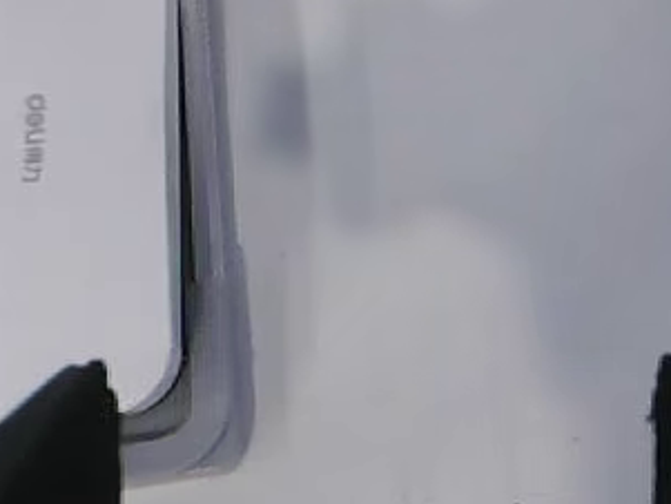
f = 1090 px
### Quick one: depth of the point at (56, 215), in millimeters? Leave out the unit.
256

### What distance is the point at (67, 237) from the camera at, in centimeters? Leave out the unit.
25.3

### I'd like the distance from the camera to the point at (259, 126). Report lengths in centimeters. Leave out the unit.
29.1

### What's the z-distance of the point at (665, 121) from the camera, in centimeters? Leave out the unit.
28.6

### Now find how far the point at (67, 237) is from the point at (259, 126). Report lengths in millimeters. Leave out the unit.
63

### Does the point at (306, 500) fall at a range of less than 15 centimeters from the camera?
no

